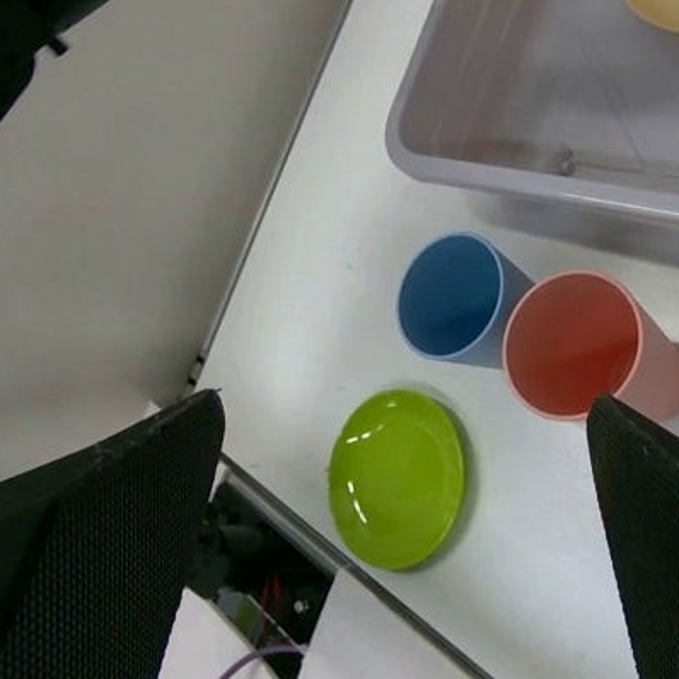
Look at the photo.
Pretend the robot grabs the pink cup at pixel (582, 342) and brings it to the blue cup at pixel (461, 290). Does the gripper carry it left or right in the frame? left
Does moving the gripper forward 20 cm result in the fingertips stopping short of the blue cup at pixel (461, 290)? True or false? True
